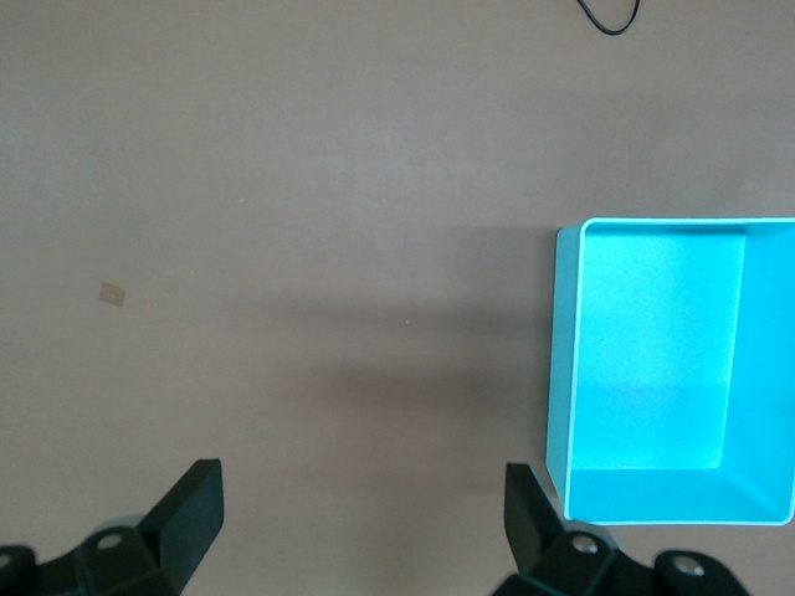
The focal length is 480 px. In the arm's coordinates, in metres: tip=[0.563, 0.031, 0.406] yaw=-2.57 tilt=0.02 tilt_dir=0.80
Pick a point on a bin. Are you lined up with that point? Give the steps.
Bin: pixel (562, 373)
Where the gripper would land: (393, 308)
Error right in the image ≈ 0.185 m
Error up in the image ≈ -0.065 m
Image right, in the arm's axes = (cos(yaw), sin(yaw)) = (cos(-2.57), sin(-2.57)) = (-0.841, -0.541)
Image up, in the arm's axes = (-sin(yaw), cos(yaw)) = (0.541, -0.841)
Move = error right · image right + error up · image up = 0.185 · (-0.841, -0.541) + (-0.065) · (0.541, -0.841) = (-0.191, -0.045) m
New position = tip + move = (0.563, 0.031) + (-0.191, -0.045) = (0.372, -0.014) m
Length of the move = √((-0.191)² + (-0.045)²) = 0.196 m
Lined up (within 0.02 m)? 0.196 ≥ 0.02, so no
